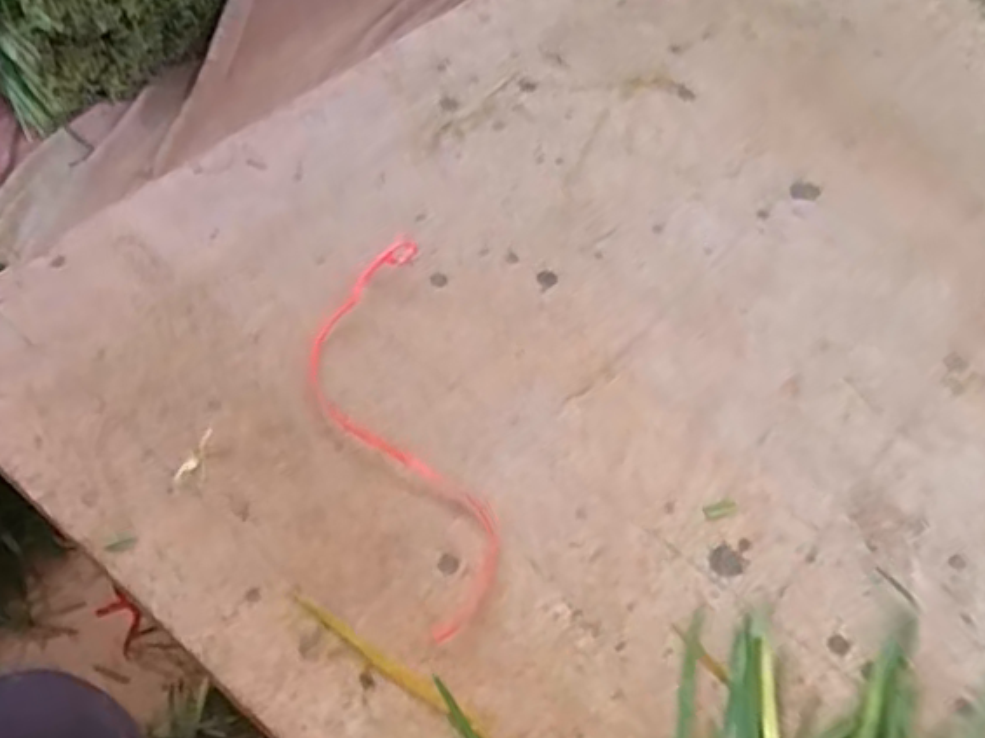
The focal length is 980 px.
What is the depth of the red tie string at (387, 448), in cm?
54.2
